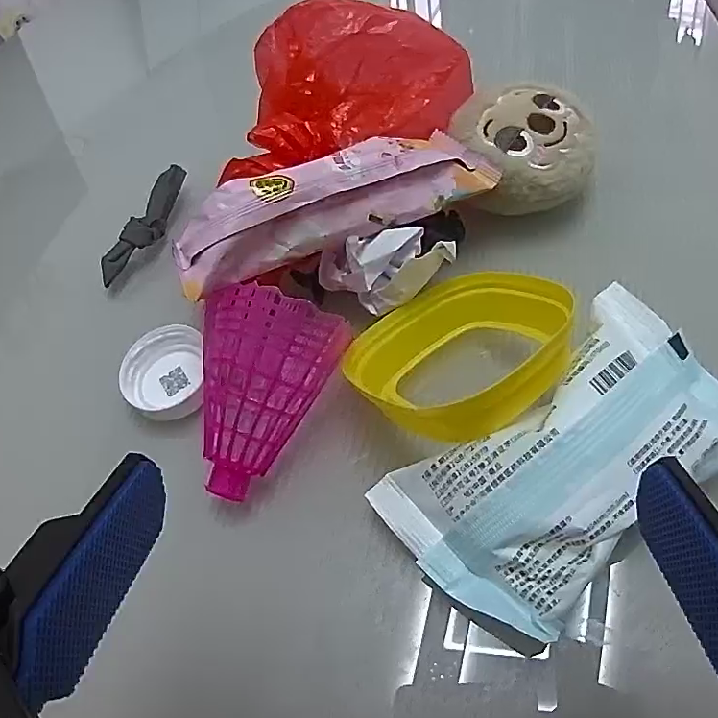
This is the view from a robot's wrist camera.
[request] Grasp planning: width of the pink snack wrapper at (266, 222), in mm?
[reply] about 30 mm
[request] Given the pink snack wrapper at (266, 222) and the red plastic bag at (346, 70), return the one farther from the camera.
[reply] the red plastic bag
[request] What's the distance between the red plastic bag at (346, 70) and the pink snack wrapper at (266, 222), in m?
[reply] about 0.085 m
